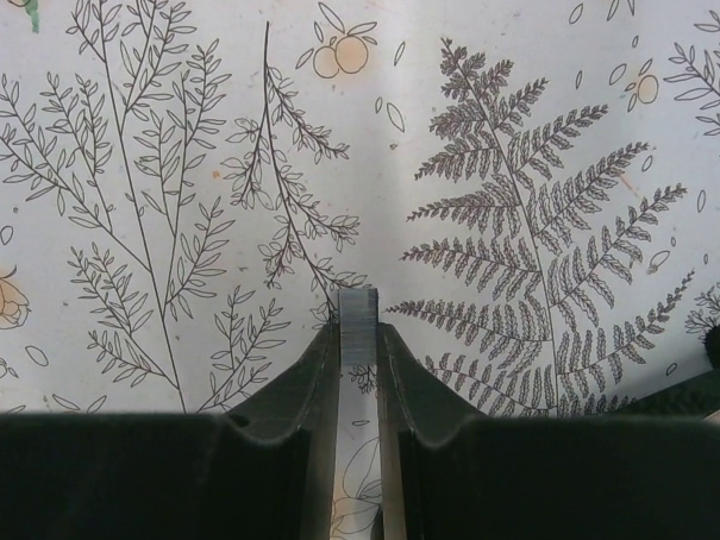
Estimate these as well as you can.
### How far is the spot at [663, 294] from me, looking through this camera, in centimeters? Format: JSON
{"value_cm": 15.5}

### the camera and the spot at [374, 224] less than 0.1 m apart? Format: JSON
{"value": false}

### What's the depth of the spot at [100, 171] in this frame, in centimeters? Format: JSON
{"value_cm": 14.0}

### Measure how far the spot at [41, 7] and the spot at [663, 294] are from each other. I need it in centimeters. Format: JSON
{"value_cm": 20.9}

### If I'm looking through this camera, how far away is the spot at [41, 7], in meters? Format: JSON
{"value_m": 0.131}

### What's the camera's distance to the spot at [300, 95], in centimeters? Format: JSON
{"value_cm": 13.8}

